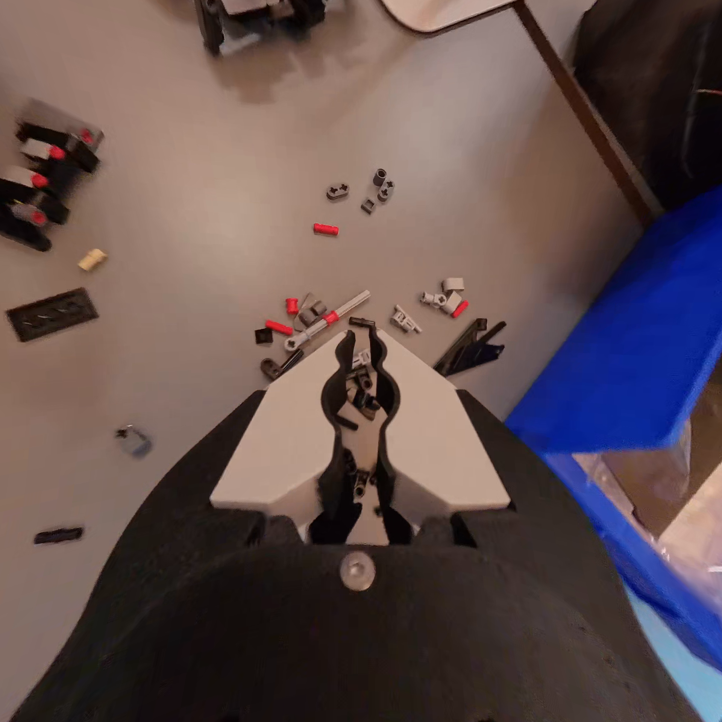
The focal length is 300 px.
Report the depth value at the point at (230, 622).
4.4 centimetres from the camera.
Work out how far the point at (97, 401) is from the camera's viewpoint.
I'd estimate 15.1 centimetres.
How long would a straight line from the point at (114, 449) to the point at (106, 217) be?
My estimate is 12.1 centimetres.
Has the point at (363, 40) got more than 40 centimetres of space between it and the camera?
No
